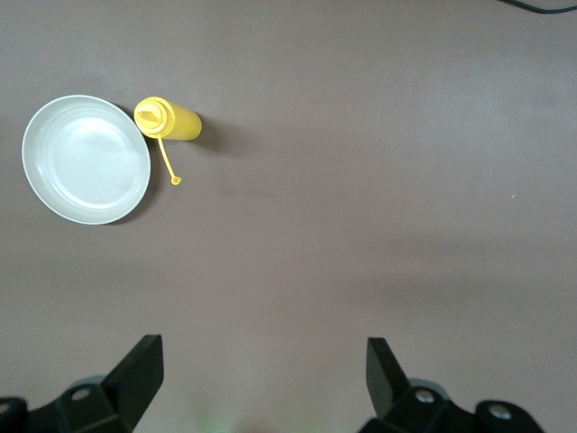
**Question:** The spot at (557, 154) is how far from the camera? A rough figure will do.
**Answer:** 55 cm

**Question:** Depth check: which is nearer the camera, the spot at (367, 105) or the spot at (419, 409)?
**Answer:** the spot at (419, 409)

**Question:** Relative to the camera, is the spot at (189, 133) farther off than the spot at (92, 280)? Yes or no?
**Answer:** no

